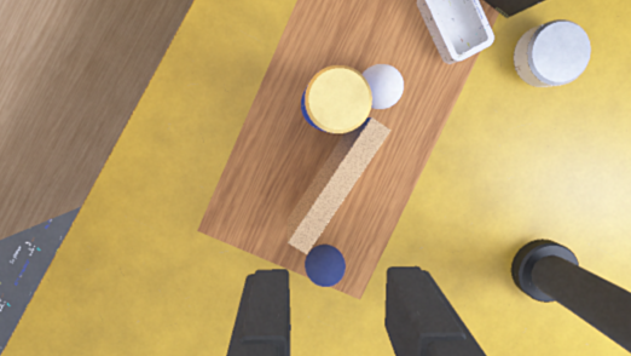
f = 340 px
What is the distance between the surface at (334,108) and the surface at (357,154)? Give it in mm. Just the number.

61

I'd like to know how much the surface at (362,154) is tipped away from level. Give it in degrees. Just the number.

0

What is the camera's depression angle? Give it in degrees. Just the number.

79

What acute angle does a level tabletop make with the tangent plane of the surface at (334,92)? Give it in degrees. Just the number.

0

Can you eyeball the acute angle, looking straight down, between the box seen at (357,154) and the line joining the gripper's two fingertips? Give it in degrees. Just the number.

55

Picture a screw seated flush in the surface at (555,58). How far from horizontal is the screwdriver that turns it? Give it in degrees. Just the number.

90

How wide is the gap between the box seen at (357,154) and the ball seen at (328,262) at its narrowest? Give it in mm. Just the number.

24

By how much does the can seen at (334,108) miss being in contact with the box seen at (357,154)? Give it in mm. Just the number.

7

